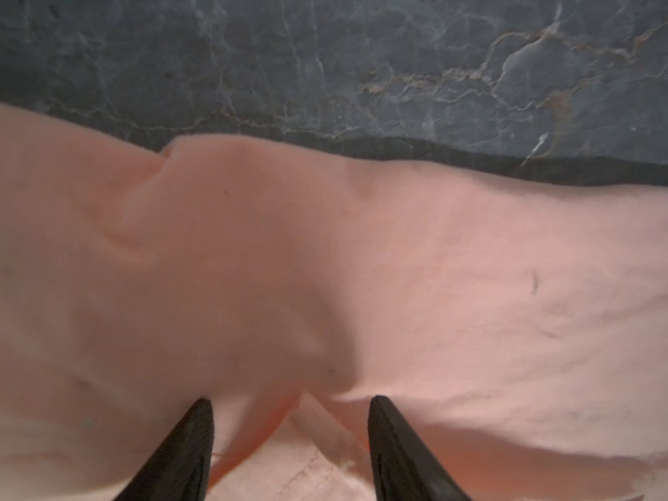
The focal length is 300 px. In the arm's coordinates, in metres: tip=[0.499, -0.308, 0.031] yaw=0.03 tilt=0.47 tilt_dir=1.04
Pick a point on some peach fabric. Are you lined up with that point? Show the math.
Peach fabric: at (100, 281)
Where the gripper would land: (279, 401)
Offset right in the picture ≈ -0.055 m
Offset up in the picture ≈ 0.044 m
Picture right, in the arm's axes = (cos(yaw), sin(yaw)) = (cos(0.03), sin(0.03)) = (1.000, 0.030)
Picture up, in the arm's axes = (-sin(yaw), cos(yaw)) = (-0.030, 1.000)
Move = offset right × picture right + offset up × picture up = -0.055 × (1.000, 0.030) + 0.044 × (-0.030, 1.000) = (-0.056, 0.042) m
Goal = tip + move = (0.499, -0.308) + (-0.056, 0.042) = (0.443, -0.266) m
Length of the move = √((-0.056)² + 0.042²) = 0.070 m
Lined up (within 0.02 m)? 0.070 ≥ 0.02, so no
